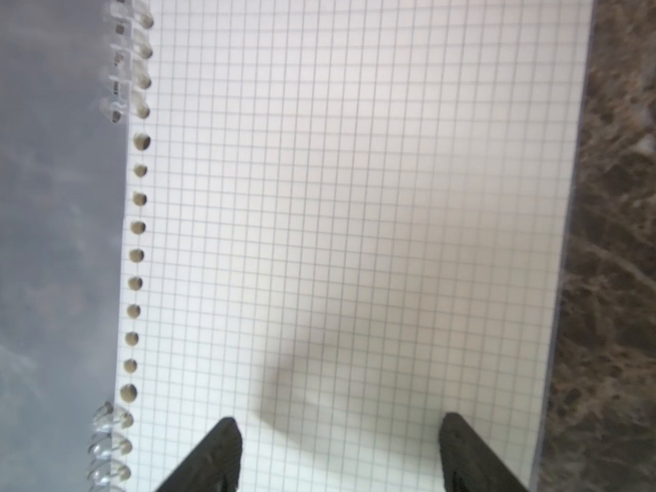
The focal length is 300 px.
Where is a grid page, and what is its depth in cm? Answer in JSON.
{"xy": [350, 187], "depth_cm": 10.2}
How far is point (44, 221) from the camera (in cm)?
12.7
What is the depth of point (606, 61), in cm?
8.9
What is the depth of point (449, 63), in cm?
9.5
